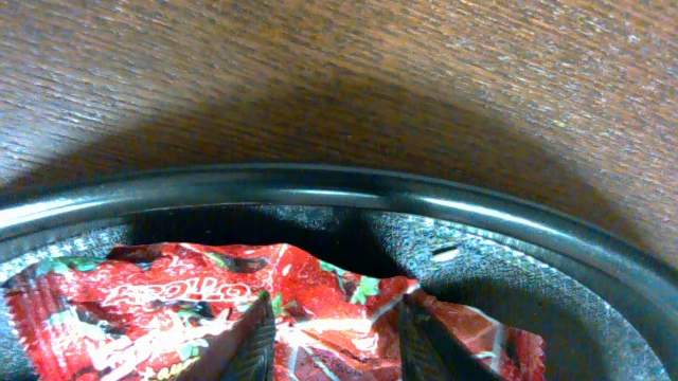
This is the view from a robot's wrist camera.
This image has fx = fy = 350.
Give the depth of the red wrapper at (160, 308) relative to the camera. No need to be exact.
9 centimetres
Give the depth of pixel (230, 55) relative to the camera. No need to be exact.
8 centimetres
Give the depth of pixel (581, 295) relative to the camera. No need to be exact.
10 centimetres
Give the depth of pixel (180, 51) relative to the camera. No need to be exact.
8 centimetres
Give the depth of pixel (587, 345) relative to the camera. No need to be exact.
11 centimetres
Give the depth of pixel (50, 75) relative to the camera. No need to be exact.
8 centimetres
